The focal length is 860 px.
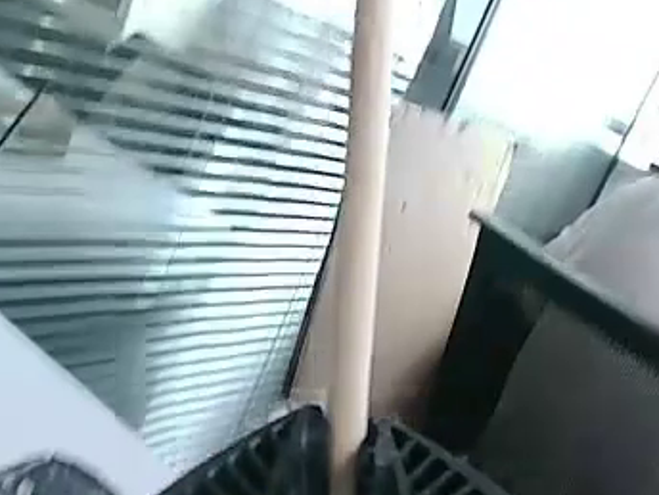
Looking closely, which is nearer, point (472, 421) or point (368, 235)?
point (368, 235)

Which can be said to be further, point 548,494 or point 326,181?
point 326,181

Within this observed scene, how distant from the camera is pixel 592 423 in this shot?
78.9 centimetres

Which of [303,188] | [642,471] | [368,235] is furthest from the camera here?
[303,188]

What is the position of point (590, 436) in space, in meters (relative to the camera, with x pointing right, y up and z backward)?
(0.246, -0.178, -0.793)

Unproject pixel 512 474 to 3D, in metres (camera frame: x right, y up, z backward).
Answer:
(0.192, -0.238, -0.886)

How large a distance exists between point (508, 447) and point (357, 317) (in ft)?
2.655

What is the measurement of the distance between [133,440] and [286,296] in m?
0.659

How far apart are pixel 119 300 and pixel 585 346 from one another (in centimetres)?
59.6

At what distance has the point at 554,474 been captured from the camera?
0.837m

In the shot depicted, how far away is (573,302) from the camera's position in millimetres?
714

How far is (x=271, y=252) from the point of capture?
4.169ft

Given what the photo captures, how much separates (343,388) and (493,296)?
689 millimetres

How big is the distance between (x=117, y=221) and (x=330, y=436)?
97.9 cm

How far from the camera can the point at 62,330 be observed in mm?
1051

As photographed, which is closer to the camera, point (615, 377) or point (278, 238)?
point (615, 377)

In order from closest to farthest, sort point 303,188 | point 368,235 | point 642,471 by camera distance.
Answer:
point 368,235 < point 642,471 < point 303,188

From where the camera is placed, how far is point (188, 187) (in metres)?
1.129

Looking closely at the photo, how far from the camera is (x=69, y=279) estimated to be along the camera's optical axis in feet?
3.425

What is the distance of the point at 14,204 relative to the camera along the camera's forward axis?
0.962 m

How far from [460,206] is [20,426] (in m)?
0.917

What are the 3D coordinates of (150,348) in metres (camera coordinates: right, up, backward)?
(-0.239, -0.135, -1.166)

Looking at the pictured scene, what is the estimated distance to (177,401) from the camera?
1230 millimetres
